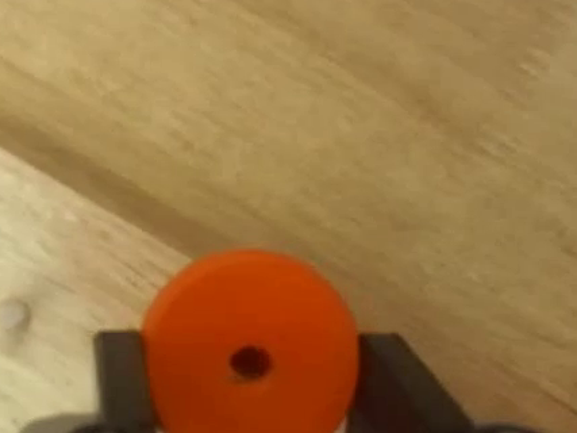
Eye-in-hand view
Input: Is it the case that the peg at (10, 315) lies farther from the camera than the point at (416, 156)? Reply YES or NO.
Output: NO
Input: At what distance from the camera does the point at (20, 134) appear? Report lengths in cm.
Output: 20.1 cm
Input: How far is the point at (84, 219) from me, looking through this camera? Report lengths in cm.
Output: 18.9 cm
